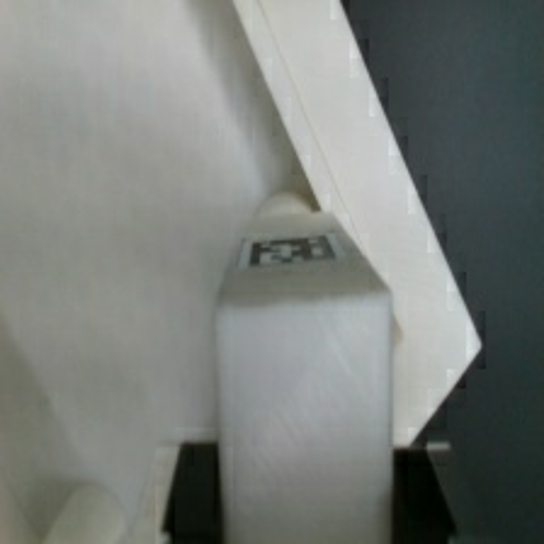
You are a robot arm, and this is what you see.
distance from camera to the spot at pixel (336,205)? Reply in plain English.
The spot at pixel (336,205) sits about 0.125 m away.
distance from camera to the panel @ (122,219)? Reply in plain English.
The panel @ (122,219) sits about 0.151 m away.
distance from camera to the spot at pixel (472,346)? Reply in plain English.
The spot at pixel (472,346) sits about 0.132 m away.
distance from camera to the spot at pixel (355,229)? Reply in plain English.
The spot at pixel (355,229) sits about 0.126 m away.
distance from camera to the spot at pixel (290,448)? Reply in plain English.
The spot at pixel (290,448) sits about 0.065 m away.
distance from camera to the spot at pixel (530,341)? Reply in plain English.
The spot at pixel (530,341) sits about 0.160 m away.
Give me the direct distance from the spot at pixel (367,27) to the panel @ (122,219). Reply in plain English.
Somewhere around 0.104 m.
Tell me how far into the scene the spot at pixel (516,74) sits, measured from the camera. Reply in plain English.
Maybe 0.148 m.
